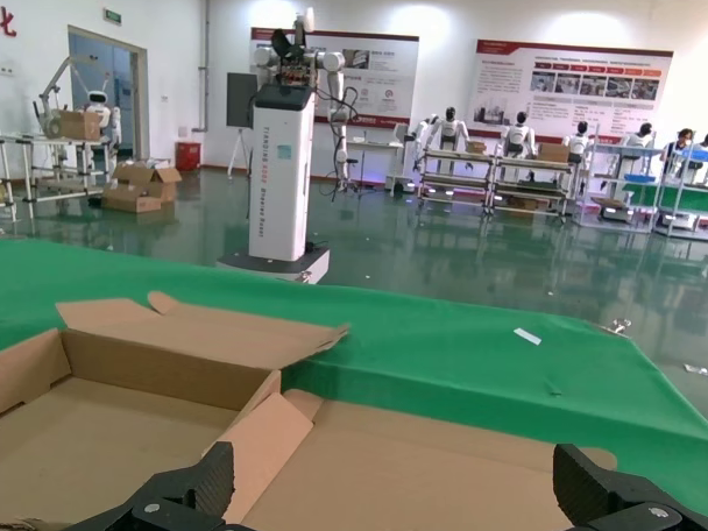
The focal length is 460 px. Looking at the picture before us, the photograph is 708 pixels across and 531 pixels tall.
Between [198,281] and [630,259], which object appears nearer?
[198,281]

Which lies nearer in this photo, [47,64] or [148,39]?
[47,64]

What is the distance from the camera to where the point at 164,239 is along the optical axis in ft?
12.52

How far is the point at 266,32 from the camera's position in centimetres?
639.3

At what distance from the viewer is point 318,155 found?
6367mm

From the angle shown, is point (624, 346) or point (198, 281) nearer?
point (624, 346)

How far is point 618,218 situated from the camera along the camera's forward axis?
5727 mm

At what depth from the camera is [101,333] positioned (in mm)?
488

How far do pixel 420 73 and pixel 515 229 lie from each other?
2637 millimetres

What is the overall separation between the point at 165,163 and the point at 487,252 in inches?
171.99

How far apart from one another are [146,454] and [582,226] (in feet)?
19.46

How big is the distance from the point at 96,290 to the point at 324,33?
6.37 meters

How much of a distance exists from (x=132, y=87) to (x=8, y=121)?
5.752 ft

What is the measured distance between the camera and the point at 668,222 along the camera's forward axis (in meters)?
5.35

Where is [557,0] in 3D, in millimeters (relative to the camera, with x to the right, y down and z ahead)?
(2596, -3387, 5735)

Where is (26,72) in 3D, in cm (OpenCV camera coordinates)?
(-338.7, -199.2, 469.2)

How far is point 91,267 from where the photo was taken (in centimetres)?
82.6

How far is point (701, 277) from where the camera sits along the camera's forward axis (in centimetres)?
392.7

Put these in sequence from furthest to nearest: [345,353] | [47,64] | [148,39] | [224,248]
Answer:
1. [148,39]
2. [47,64]
3. [224,248]
4. [345,353]

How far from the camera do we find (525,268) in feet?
12.47

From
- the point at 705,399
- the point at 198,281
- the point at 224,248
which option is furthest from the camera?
the point at 224,248

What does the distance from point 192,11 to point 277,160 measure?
5401 mm

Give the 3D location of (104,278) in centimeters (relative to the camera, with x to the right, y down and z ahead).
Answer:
(-42.6, 2.3, 77.7)
